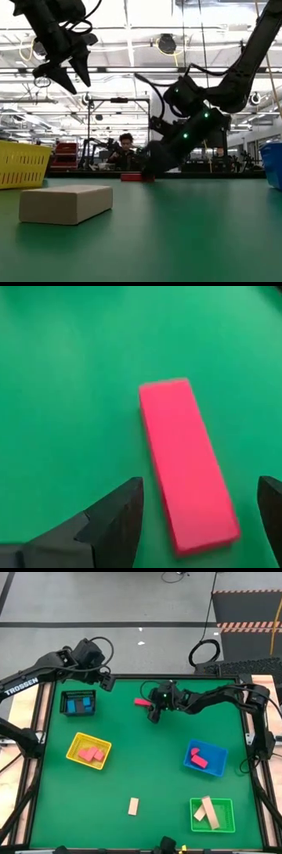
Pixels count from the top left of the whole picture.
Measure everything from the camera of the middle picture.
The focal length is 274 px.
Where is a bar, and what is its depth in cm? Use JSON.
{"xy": [187, 463], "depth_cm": 11.6}
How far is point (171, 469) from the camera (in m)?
0.114
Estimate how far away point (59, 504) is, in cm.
12.1
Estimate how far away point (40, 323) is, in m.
0.180
